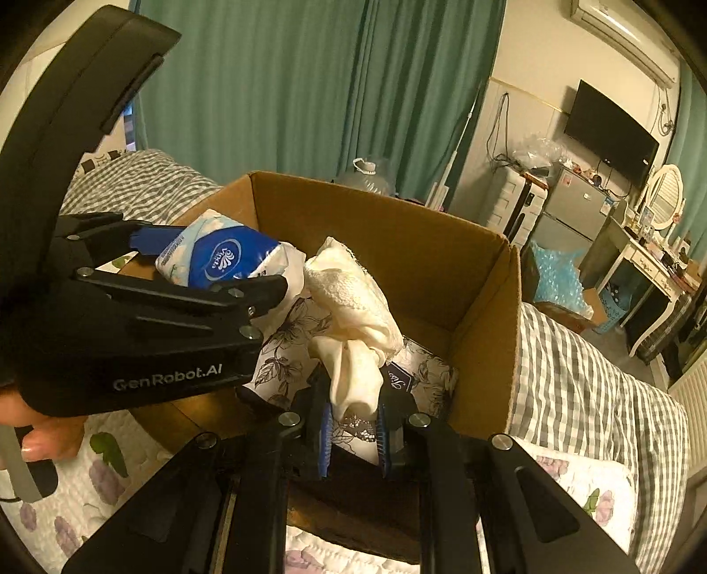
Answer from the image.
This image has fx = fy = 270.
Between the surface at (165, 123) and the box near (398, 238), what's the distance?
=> approx. 102.4 cm
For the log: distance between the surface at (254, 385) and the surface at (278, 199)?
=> approx. 15.2 cm
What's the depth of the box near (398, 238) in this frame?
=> approx. 19.3 cm
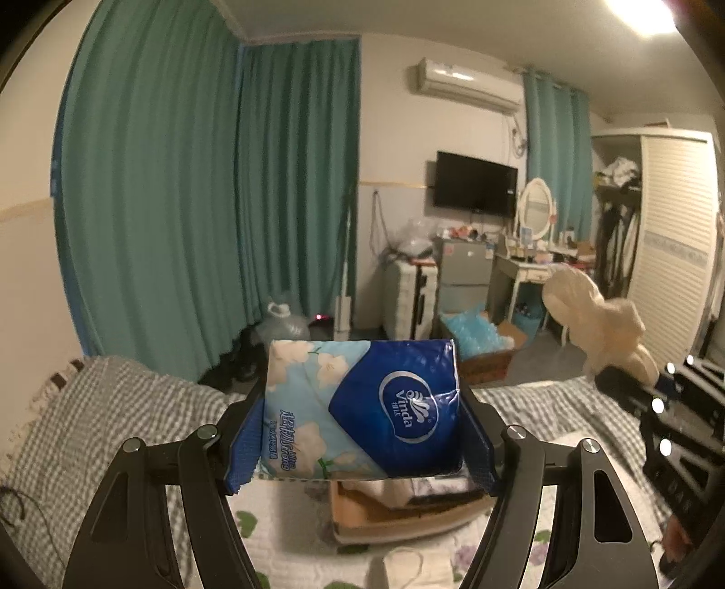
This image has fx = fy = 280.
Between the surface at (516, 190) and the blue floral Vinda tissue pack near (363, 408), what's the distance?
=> approx. 240.6 cm
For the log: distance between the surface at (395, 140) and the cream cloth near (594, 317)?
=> approx. 208.6 cm
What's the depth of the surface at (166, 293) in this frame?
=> approx. 108.2 cm
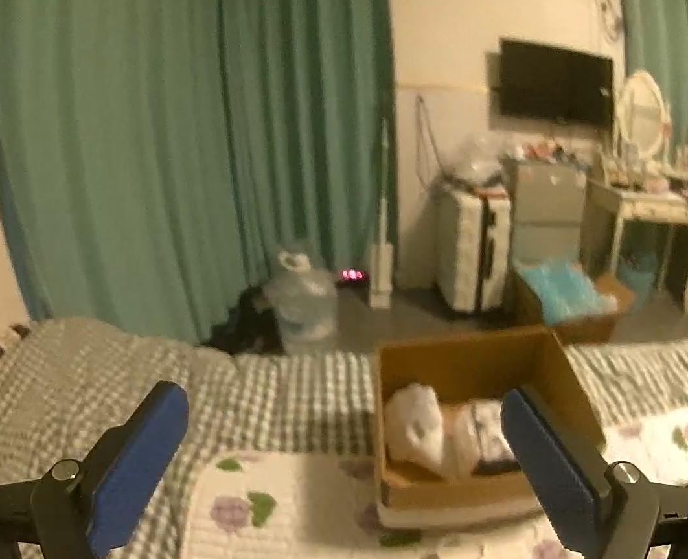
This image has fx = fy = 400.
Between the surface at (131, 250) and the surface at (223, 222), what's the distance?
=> approx. 81.3 cm
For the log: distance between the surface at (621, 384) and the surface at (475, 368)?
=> approx. 27.4 cm
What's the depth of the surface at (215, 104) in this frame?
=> approx. 184.4 cm
